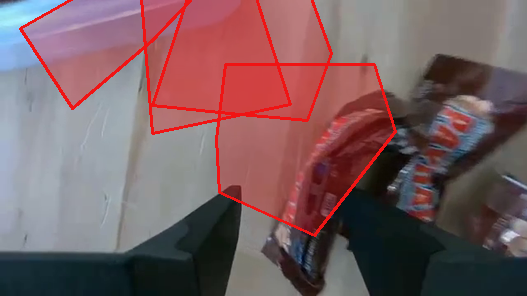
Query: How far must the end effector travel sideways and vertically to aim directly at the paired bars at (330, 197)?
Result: right by 16 mm, then up by 1 mm
